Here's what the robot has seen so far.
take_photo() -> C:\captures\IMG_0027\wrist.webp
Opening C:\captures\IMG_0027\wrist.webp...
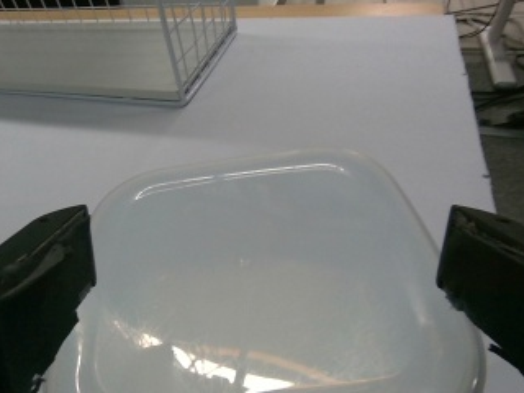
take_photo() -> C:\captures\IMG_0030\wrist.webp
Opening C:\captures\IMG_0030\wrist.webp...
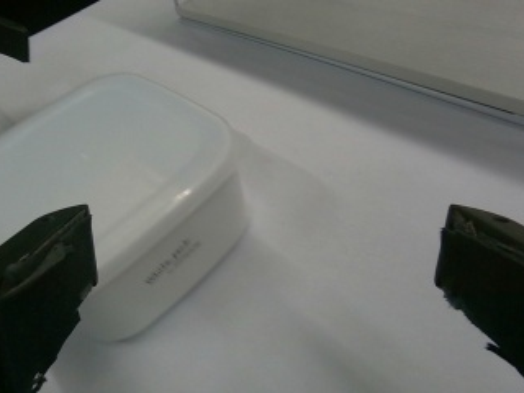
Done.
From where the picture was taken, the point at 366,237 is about 19.0 cm away.
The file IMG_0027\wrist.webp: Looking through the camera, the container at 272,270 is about 20.0 cm away.
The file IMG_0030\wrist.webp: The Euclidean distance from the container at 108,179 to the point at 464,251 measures 14.2 cm.
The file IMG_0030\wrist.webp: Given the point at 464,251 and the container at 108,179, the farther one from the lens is the container at 108,179.
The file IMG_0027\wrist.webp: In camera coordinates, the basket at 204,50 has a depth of 37.1 cm.
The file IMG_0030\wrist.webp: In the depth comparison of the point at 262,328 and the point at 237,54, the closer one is the point at 262,328.
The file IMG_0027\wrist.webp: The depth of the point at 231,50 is 39.1 cm.
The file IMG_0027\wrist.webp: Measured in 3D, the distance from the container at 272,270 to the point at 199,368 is 6.3 cm.
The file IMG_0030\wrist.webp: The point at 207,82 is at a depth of 30.5 cm.
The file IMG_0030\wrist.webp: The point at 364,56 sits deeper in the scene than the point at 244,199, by 5.2 cm.
